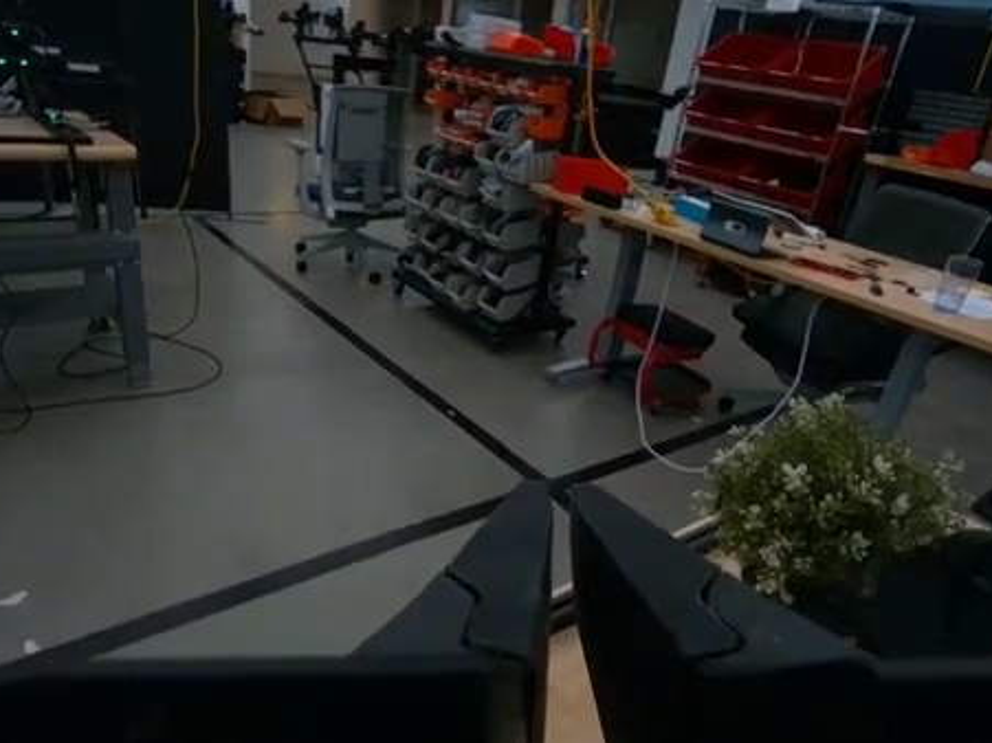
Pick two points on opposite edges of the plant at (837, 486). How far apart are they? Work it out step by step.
Real size ≈ 14.4 cm
Edges: (737, 558), (900, 442)
Apparent size = sqrt((900 - 737)^2 + (558 - 442)^2) = 200 px
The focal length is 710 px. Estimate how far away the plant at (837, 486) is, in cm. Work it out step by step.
Distance = focal length * real size / apparent size = 710 * 14.4 / 200 = 51.1 cm
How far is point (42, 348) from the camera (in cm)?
297.4
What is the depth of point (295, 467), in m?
2.445
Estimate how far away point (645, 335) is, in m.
3.226
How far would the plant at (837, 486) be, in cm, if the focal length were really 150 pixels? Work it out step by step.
Distance = focal length * real size / apparent size = 150 * 14.4 / 200 = 10.8 cm
